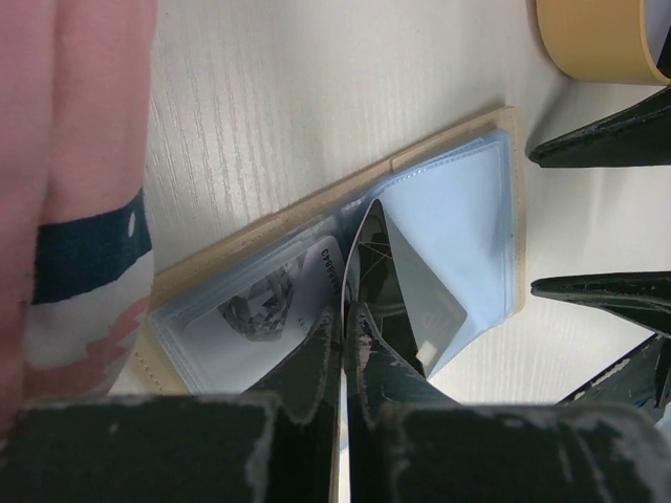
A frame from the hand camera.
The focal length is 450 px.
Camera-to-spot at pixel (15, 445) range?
The camera is 3.2 centimetres from the spot at pixel (15, 445).
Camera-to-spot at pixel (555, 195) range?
The camera is 21.3 centimetres from the spot at pixel (555, 195).
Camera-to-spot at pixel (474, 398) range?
The camera is 23.6 centimetres from the spot at pixel (474, 398).
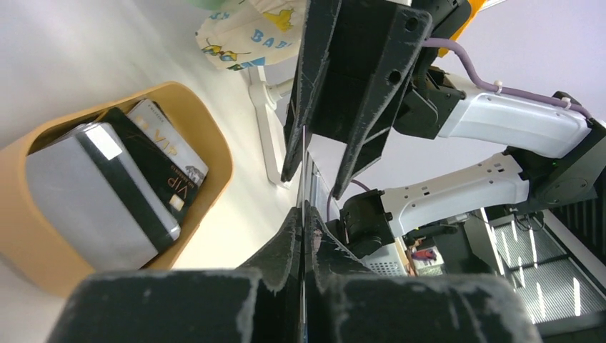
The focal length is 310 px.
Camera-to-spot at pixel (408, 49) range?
The camera is 18.4 centimetres from the spot at pixel (408, 49).
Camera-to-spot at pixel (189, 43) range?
The camera is 40.1 centimetres from the spot at pixel (189, 43).
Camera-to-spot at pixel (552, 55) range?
The camera is 65.7 centimetres from the spot at pixel (552, 55).
